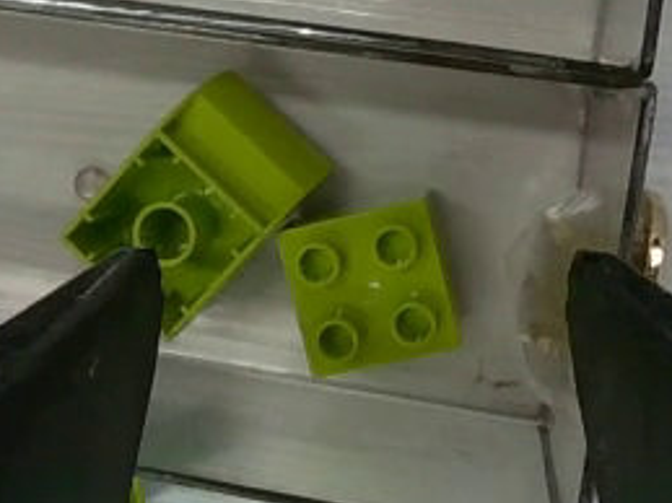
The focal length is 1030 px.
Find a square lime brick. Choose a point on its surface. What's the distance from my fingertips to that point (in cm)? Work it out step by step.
Where the fingertips would meet: at (359, 274), depth ≈ 14.9 cm
Square lime brick: at (364, 270), depth ≈ 20.8 cm
Forward = object depth − fingertip depth = 20.8 − 14.9 = 5.9 cm
Right of the fingertips ≈ 0.1 cm
Down from the fingertips ≈ 0.8 cm
Total distance = √(forward² + right² + down²) = √(5.9² + 0.1² + 0.8²) = 6.0 cm
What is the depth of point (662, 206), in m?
0.219
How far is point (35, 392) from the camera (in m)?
0.098
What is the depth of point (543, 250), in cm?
21.7
